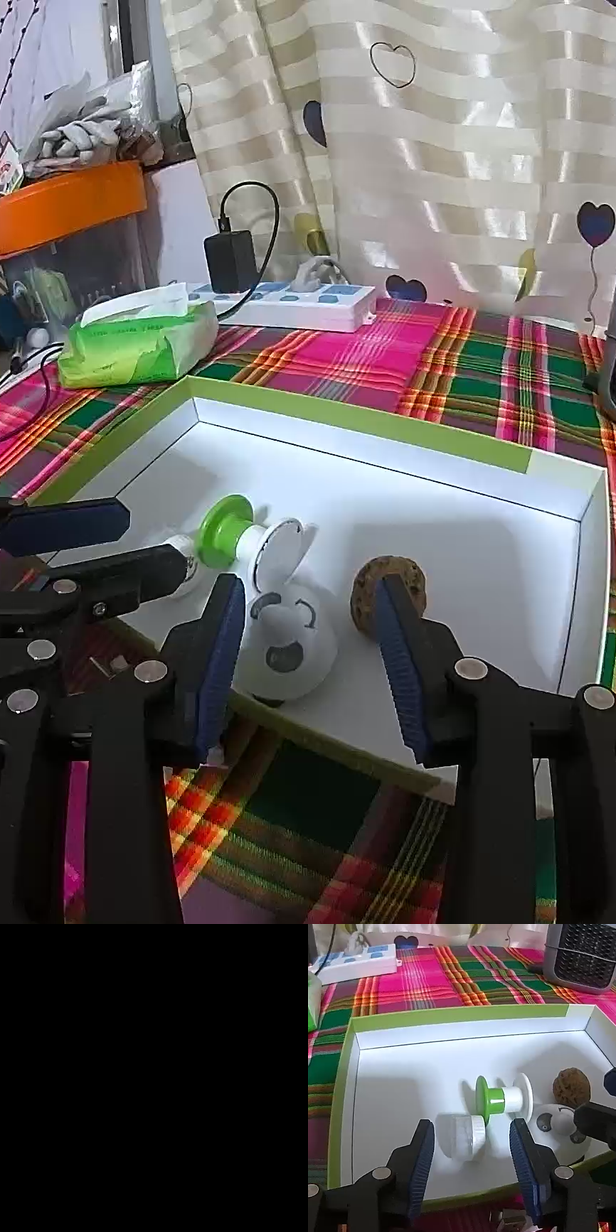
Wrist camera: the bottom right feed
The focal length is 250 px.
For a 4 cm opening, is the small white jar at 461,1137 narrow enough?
yep

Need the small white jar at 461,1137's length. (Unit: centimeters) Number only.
2.5

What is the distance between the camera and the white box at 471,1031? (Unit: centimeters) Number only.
21.9

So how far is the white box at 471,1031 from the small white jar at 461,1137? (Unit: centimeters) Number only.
11.4

